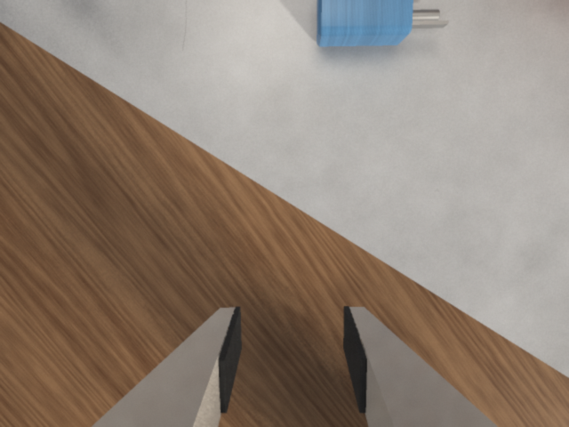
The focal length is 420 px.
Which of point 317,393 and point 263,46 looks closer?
point 263,46

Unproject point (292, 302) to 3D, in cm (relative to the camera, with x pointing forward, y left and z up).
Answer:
(21.9, -0.4, -4.6)

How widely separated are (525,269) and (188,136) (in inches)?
7.02

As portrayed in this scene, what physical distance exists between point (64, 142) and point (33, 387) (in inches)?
5.39

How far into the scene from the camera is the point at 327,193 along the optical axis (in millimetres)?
208

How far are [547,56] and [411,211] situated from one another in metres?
0.092

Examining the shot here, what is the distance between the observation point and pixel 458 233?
209mm

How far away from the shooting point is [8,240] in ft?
0.722

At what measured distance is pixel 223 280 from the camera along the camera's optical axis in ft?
0.718

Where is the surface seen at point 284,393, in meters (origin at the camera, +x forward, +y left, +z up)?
(0.229, 0.000, -0.097)

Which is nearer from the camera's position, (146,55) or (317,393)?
(146,55)

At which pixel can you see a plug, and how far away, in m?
[371, 21], 0.169 m

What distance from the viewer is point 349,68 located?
19.7 centimetres

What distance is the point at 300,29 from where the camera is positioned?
0.195m

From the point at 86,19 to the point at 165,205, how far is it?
0.094 metres

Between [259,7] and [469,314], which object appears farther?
[469,314]

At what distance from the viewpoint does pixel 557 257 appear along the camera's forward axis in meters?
0.209

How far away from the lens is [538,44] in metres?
0.192
